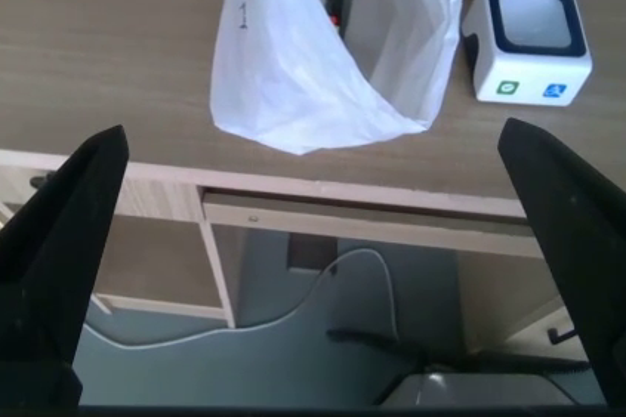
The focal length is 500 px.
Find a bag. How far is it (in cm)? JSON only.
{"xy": [307, 93], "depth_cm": 35.6}
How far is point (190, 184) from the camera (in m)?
0.45
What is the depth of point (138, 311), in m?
1.05
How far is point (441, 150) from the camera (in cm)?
44.6
